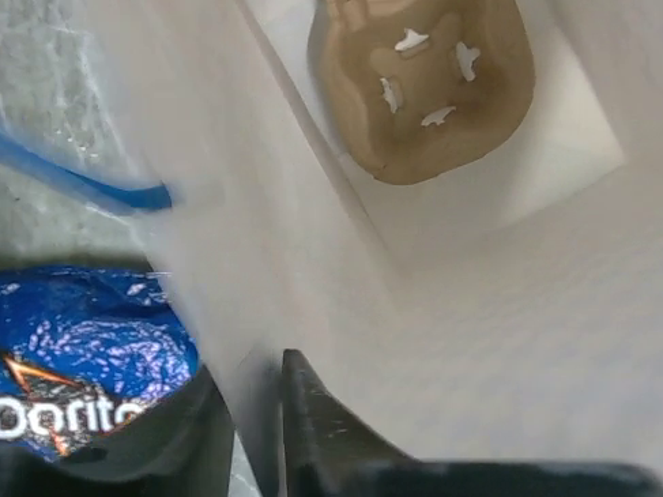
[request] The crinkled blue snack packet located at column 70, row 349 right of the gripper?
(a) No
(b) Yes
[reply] (a)
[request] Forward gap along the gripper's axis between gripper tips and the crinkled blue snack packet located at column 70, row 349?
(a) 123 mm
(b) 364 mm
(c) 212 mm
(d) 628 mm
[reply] (a)
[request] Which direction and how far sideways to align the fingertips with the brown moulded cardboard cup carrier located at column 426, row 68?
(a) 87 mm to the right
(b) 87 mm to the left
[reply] (a)
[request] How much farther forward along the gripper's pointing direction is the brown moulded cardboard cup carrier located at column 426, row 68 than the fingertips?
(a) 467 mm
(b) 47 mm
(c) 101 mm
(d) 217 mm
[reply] (d)
